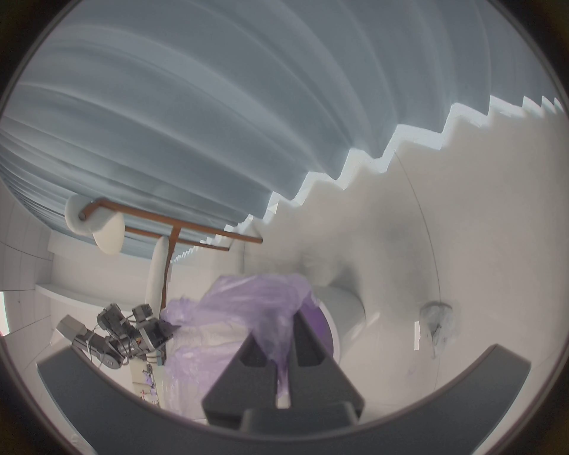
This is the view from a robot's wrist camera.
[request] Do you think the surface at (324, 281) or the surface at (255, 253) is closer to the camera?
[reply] the surface at (324, 281)
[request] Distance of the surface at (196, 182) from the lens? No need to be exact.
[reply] 489 mm
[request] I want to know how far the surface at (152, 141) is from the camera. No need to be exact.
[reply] 335 mm
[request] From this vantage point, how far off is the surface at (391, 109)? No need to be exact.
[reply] 291 mm
